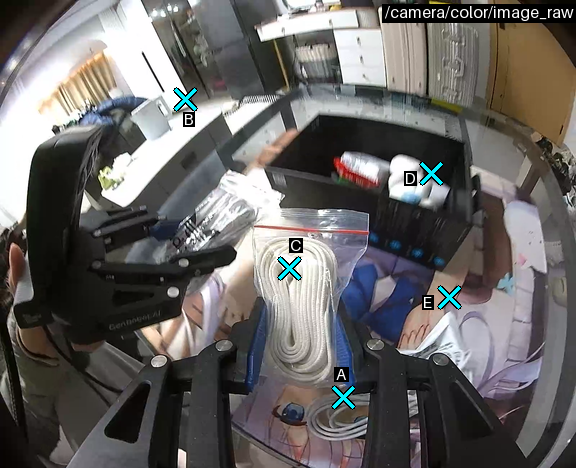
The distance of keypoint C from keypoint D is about 19.8 cm.
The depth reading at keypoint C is 12.3 cm.
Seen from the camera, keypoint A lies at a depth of 13.0 cm.
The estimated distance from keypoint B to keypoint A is 325.3 cm.
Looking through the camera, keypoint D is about 20.4 cm away.
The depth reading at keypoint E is 15.7 cm.
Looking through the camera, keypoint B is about 212.3 cm away.
